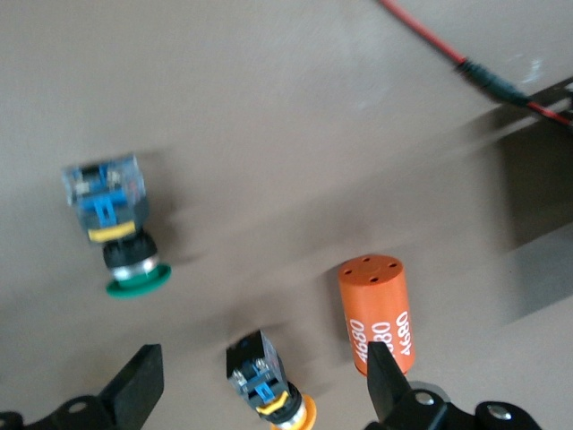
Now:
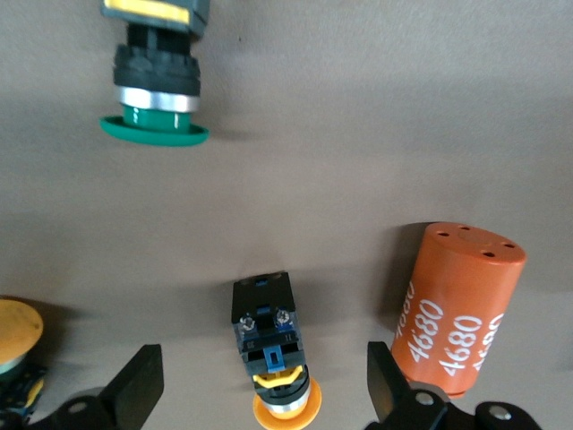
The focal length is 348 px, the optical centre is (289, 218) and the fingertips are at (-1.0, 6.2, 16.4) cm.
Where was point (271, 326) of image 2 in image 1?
[253, 371]
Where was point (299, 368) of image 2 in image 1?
[284, 393]
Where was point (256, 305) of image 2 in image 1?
[240, 360]
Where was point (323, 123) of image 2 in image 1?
[245, 227]
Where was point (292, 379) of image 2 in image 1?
[282, 402]
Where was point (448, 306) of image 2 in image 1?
[365, 320]
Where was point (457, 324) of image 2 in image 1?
[374, 330]
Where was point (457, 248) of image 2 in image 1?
[356, 282]
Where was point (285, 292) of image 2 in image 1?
[258, 345]
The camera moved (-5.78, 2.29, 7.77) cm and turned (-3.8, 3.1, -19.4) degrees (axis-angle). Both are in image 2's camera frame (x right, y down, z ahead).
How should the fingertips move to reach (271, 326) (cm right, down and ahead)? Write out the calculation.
Same point in image 1: (253, 371)
Lens distortion: small
With the camera's turn undone = (253, 371) rotated by (3.8, -3.1, 19.4) degrees = (191, 323)
Shift in x = 191 - 271 = -80 px
Pixels from centre = 191 - 289 = -98 px
Depth = (focal length * move right - pixels from centre * move ahead) / shift = (348 * (-5.78) - (-98) * 7.77) / (-80) = (-2011.44 - (-761.46)) / (-80) = -1249.98 / (-80) = 15.6 cm
Right of the camera = (x - centre x) * depth / focal length = (271 - 289) * 15.6 / 348 = -0.8 cm
Down from the camera = (y - centre y) * depth / focal length = (326 - 218) * 15.6 / 348 = 4.8 cm
From the fingertips = (right, down, depth) - fingertips = (-0.8, 4.8, 15.6) - (-1.0, 6.2, 16.4) = (0.2, -1.4, -0.8) cm
Between the fingers? maybe
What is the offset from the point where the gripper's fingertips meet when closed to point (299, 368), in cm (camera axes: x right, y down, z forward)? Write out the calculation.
Same point in image 1: (284, 393)
Lens distortion: small
With the camera's turn undone = (284, 393) rotated by (3.8, -3.1, 19.4) degrees = (213, 352)
Shift in x = 213 - 299 = -86 px
Pixels from centre = 213 - 289 = -76 px
Depth = (focal length * move right - pixels from centre * move ahead) / shift = (348 * (-5.78) - (-76) * 7.77) / (-86) = (-2011.44 - (-590.52)) / (-86) = -1420.92 / (-86) = 16.5 cm
Right of the camera = (x - centre x) * depth / focal length = (299 - 289) * 16.5 / 348 = 0.5 cm
Down from the camera = (y - centre y) * depth / focal length = (368 - 218) * 16.5 / 348 = 7.1 cm
From the fingertips = (right, down, depth) - fingertips = (0.5, 7.1, 16.5) - (-1.0, 6.2, 16.4) = (1.5, 0.9, 0.1) cm
Between the fingers? yes
